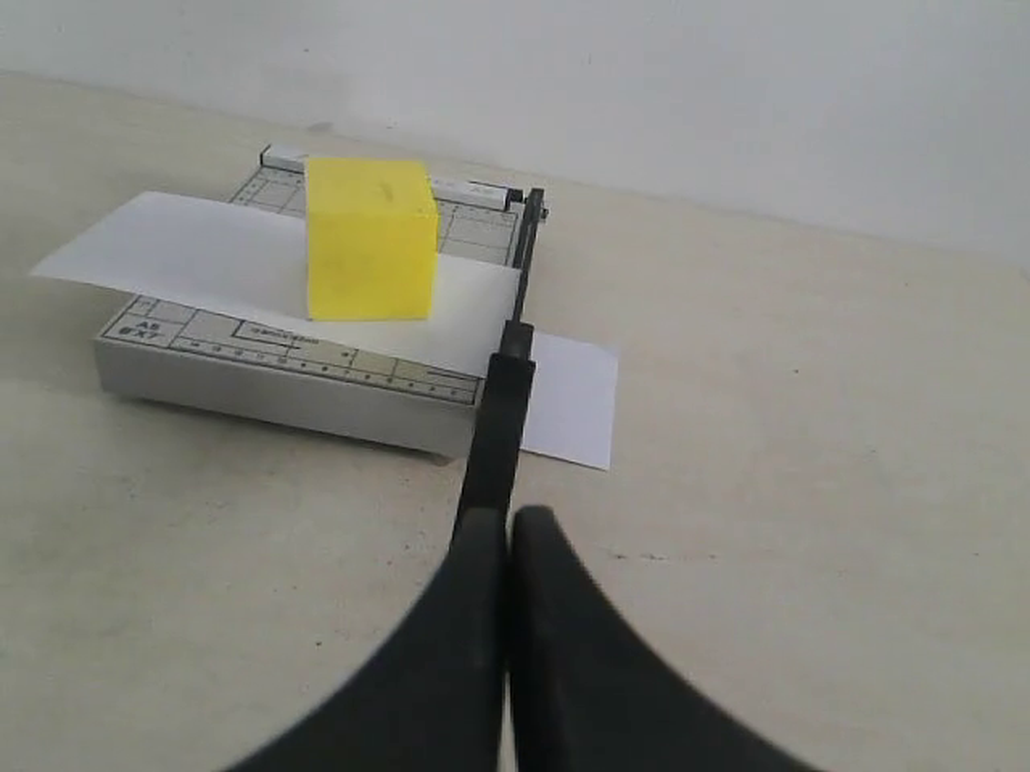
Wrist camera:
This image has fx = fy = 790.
[request] How much jaw opening does the yellow cube require (millimeters)?
[reply] 57 millimetres
